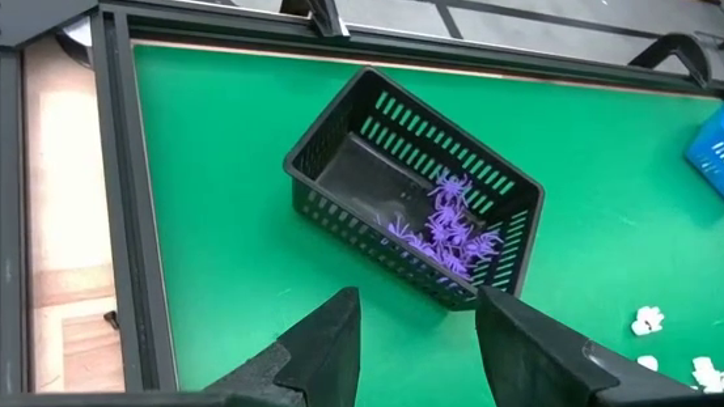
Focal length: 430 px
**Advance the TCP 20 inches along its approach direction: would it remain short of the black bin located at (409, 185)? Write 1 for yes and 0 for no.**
0

